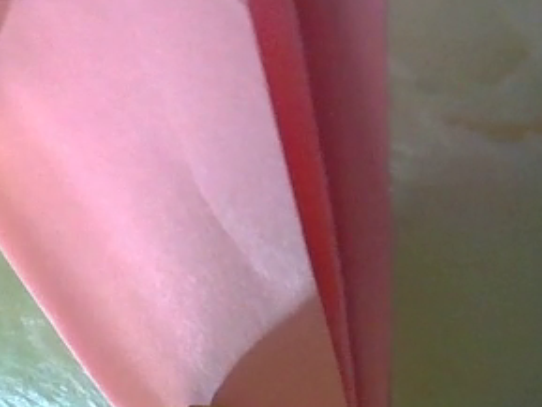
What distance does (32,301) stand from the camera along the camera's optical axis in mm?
111

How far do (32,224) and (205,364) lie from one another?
33 mm

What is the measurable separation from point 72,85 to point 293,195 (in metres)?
0.03

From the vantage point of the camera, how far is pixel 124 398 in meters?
0.10

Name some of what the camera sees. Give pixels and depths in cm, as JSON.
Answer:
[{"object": "paper", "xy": [173, 195], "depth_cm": 8.2}]

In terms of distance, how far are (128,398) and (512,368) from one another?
0.183 ft

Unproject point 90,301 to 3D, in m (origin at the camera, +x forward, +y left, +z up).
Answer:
(0.099, 0.025, -0.013)

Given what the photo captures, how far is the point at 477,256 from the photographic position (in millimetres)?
64

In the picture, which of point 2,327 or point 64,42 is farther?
point 2,327

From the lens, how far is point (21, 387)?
0.404ft

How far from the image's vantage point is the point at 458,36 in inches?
2.28

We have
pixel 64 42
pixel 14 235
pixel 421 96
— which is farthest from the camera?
pixel 14 235

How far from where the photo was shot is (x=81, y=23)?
0.266ft

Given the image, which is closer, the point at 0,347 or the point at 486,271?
the point at 486,271

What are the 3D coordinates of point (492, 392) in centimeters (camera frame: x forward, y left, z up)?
(6.8, -1.9, -1.7)

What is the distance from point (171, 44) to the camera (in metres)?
0.07

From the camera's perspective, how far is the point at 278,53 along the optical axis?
67mm
